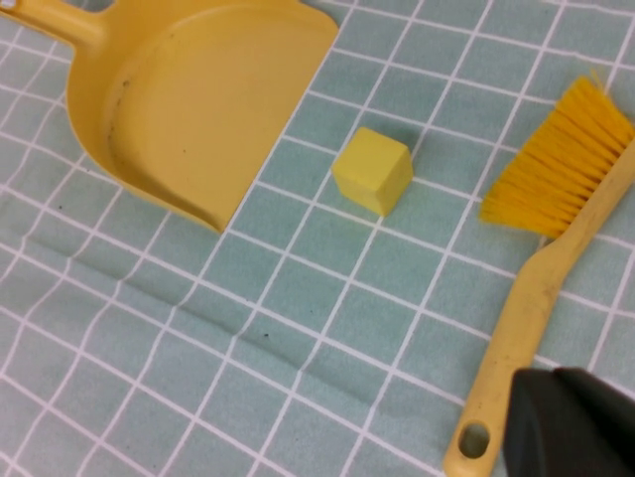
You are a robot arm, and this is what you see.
[request] Determine whether the block at column 374, row 169 is located at a distance greater than 0.2 m from the camera.
[reply] Yes.
[request] i need the depth for the surface at column 556, row 166
(in m)
[reply] Roughly 0.350 m.
[request] Estimate the distance between the camera and the brush handle at column 516, row 329. (in m)
[reply] Roughly 0.315 m.
[request] what is distance of the surface at column 248, row 303 to the camera
(in m)
[reply] Roughly 0.376 m.
[request] I want to know how far the surface at column 423, row 459 is from the camera. (in m)
[reply] Roughly 0.319 m.
[request] depth of the surface at column 77, row 207
(in m)
[reply] Roughly 0.436 m.
[request] Tell me the distance from the viewpoint to the surface at column 165, row 210. (in m)
[reply] Roughly 0.418 m.
